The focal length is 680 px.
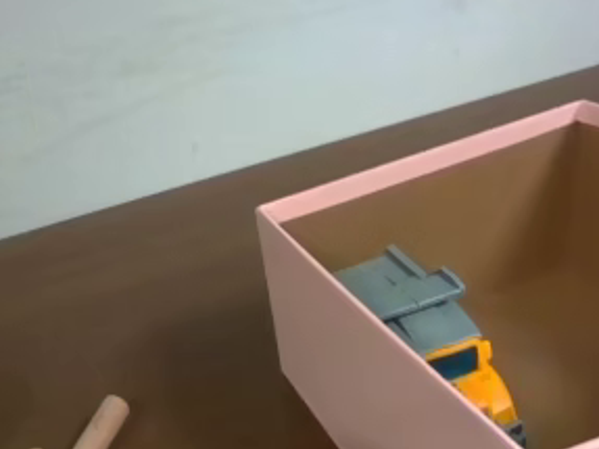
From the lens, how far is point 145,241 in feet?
1.776

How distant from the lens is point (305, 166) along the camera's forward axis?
0.633m

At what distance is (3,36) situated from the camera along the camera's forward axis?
0.521m

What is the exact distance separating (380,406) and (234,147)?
16.07 inches

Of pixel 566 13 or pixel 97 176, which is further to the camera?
pixel 566 13

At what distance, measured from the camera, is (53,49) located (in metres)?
0.541

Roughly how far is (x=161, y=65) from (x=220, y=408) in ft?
1.093

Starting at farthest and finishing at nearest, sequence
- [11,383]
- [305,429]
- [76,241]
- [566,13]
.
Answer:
[566,13], [76,241], [11,383], [305,429]

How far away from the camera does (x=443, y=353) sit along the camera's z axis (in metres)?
0.294

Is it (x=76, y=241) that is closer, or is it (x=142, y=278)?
(x=142, y=278)

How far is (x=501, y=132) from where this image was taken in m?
0.380

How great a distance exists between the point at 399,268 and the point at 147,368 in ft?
0.529

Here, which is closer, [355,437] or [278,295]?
[355,437]

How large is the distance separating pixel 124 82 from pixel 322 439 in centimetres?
36.8

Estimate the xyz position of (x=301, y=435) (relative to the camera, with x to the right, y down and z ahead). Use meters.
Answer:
(0.001, 0.105, 0.336)

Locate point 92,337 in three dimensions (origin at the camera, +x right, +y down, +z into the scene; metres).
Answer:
(-0.136, 0.074, 0.428)

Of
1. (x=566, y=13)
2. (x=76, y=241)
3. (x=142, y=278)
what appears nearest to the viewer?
(x=142, y=278)

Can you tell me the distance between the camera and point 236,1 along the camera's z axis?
1.929 feet

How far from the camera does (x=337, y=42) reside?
0.637 m

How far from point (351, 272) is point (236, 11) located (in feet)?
1.094

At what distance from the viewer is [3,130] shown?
0.546 m

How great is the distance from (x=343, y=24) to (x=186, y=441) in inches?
16.62

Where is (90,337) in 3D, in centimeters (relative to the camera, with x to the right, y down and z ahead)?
(-13.7, 7.4, 42.8)
